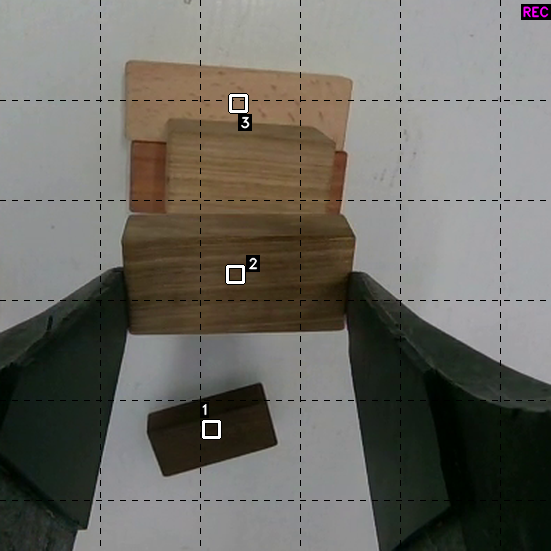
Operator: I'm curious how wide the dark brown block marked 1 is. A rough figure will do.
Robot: 3 cm
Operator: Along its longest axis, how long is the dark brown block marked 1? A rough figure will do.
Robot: 6 cm
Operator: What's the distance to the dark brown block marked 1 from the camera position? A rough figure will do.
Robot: 26 cm
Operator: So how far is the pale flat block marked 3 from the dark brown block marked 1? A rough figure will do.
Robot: 16 cm
